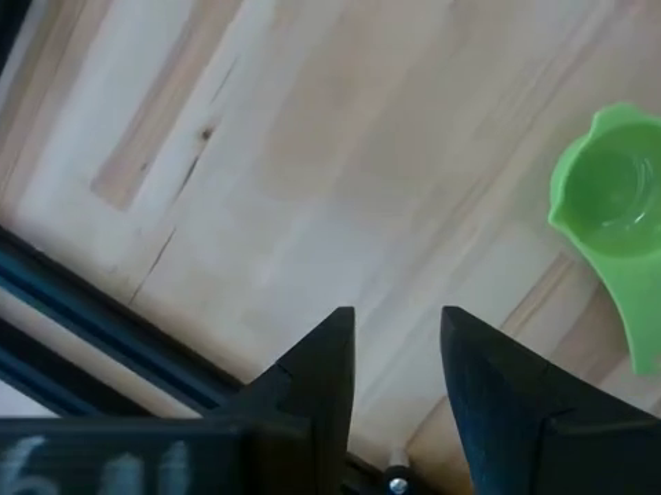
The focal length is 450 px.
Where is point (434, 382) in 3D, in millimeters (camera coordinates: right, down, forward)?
(61, 80, 257)

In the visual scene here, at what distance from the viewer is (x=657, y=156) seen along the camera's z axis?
0.638ft

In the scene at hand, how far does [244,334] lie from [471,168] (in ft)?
0.527

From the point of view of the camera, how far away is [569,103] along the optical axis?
0.214 m

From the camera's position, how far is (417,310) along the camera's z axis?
24.9cm

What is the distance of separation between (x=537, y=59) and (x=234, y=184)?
0.169 metres

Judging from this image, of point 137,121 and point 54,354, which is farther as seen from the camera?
point 54,354

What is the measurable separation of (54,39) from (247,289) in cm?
16.8

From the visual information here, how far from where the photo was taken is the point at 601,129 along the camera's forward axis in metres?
0.184

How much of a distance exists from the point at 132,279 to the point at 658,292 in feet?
0.920

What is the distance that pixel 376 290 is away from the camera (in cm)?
25.1

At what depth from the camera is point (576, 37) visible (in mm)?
207

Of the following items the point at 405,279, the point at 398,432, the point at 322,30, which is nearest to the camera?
the point at 322,30

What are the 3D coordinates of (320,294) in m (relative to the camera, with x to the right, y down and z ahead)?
(-0.005, 0.027, 0.256)

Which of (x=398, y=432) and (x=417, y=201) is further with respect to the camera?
(x=398, y=432)

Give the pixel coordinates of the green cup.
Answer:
(635, 194)

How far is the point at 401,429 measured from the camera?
0.267 metres

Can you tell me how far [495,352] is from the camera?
0.253ft
